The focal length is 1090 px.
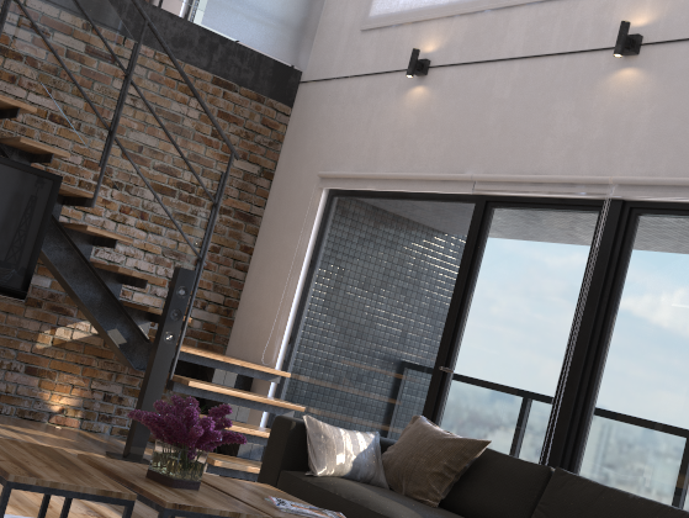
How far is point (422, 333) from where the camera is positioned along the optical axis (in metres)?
6.52

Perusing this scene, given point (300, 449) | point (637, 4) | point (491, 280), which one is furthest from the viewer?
point (491, 280)

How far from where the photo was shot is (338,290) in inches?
288

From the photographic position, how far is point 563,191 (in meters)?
5.80

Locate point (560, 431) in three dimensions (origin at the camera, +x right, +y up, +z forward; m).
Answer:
(1.07, -0.86, 5.45)

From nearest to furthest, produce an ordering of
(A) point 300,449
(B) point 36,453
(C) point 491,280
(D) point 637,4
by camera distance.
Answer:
(B) point 36,453 < (A) point 300,449 < (D) point 637,4 < (C) point 491,280

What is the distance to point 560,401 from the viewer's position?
541cm

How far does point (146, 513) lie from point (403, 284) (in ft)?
7.87

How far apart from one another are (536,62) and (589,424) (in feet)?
6.99

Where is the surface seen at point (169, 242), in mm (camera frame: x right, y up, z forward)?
(-1073, 102, 6699)

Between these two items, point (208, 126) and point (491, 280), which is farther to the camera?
point (208, 126)

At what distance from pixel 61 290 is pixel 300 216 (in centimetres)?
173

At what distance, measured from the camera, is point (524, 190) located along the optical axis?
19.8 ft

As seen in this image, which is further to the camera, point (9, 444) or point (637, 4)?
point (637, 4)

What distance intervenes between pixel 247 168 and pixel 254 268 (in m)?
0.74

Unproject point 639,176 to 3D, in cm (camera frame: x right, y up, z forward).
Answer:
(145, 40, 538)

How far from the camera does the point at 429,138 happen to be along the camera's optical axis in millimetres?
6852

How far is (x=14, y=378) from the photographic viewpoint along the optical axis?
7190mm

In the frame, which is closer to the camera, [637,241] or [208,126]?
[637,241]

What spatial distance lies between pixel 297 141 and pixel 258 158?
32 cm

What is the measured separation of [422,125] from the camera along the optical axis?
274 inches

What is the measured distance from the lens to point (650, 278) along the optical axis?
5326 millimetres

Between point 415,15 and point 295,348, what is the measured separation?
240cm
